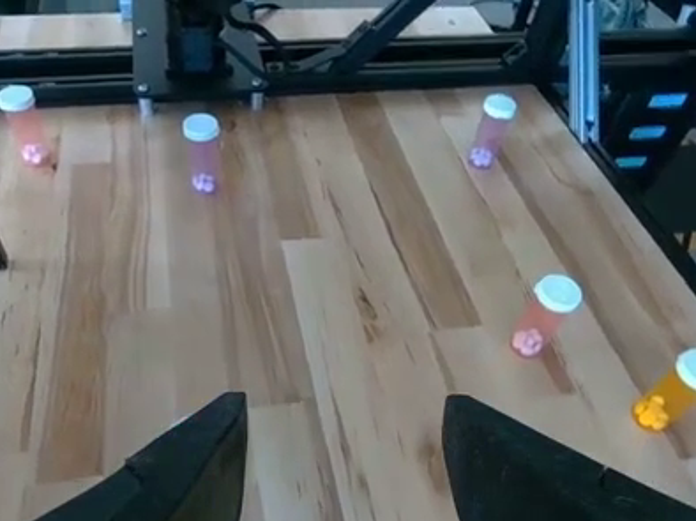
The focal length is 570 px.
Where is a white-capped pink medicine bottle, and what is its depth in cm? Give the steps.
Position in the image: (499, 108)
Edge pixels: (483, 168), (502, 94)
Apparent size = √((502 - 483)² + (168 - 94)²) = 76 px
Real size ≈ 6.6 cm
Depth = focal length × real size / apparent size = 570 × 6.6 / 76 = 49.5 cm
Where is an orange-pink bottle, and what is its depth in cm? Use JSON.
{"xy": [557, 292], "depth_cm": 35.9}
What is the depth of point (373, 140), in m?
0.54
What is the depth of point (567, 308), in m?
0.35
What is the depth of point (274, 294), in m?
0.42
